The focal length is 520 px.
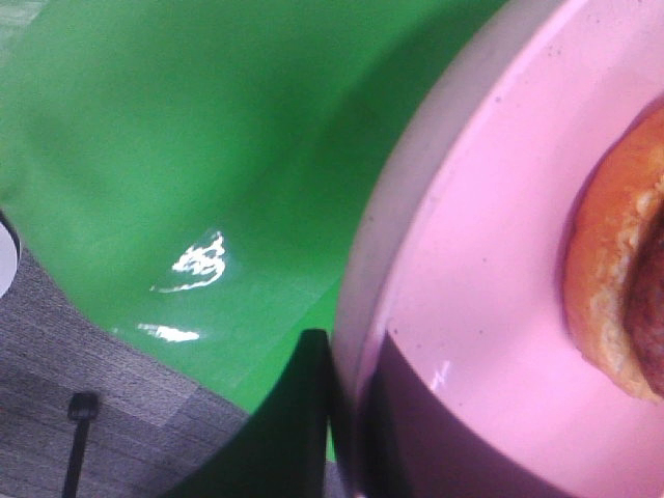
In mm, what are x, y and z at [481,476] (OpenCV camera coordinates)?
(19, 31, 66)

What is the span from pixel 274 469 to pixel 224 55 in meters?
0.129

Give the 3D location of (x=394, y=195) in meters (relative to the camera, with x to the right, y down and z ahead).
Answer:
(0.011, -0.006, 0.092)

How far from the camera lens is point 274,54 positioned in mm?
166

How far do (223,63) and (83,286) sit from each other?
8.5 centimetres

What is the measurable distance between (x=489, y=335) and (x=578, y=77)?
0.242 ft

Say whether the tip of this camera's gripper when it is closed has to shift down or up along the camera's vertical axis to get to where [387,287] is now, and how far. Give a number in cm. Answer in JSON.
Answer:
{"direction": "up", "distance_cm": 2.2}

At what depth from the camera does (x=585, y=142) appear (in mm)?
141

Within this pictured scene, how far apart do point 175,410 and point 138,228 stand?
1033 millimetres

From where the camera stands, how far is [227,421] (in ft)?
3.849

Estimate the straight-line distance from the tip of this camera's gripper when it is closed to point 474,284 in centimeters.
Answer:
4.7

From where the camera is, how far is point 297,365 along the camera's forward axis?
0.096 metres

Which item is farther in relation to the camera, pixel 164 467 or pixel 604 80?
pixel 164 467

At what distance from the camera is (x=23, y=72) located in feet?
0.471

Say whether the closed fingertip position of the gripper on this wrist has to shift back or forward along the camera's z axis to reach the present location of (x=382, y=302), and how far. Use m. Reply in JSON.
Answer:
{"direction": "back", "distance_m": 0.033}

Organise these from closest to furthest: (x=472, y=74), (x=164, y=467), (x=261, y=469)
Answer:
(x=261, y=469)
(x=472, y=74)
(x=164, y=467)

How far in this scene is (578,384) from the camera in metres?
0.171

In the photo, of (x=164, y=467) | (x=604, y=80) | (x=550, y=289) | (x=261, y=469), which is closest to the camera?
(x=261, y=469)

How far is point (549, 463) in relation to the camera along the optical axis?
17.0cm

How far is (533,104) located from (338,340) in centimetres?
7.2

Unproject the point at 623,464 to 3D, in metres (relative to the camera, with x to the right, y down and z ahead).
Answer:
(0.098, 0.079, 0.176)

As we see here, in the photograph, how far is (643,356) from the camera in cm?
14.9

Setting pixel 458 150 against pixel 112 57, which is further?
pixel 112 57

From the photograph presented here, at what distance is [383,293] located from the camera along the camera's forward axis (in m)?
0.087

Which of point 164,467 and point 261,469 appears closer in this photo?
point 261,469

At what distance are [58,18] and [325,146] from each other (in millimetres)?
88

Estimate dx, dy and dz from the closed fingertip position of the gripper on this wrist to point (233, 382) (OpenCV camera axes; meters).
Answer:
(-0.040, 0.030, 0.090)
